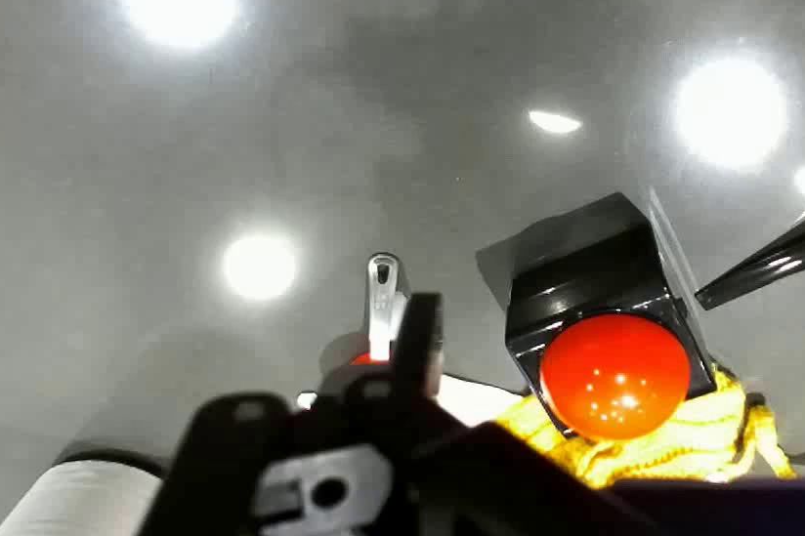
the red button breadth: 0.089 m
